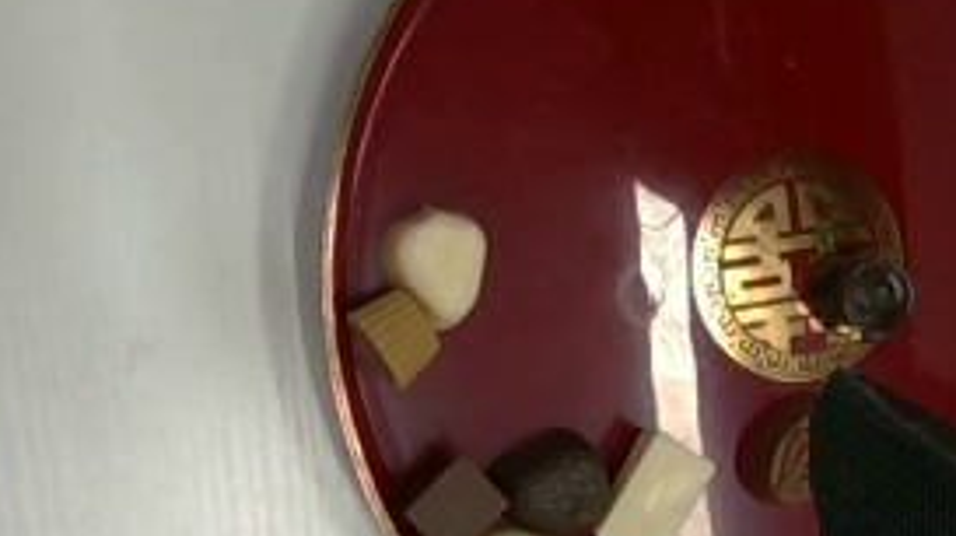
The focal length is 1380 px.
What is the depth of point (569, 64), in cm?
40.1
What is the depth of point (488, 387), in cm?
39.7
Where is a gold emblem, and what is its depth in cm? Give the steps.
Position in the image: (803, 211)
Endpoints: (754, 370), (830, 159)
Size in the image = √((830 − 754)² + (370 − 159)²) = 224 px
Physical size ≈ 6.9 cm
Depth = focal length × physical size / size in the image = 1380 × 6.9 / 224 = 42.5 cm
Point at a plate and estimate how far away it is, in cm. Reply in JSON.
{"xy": [810, 57], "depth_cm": 41.8}
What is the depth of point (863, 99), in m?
0.423
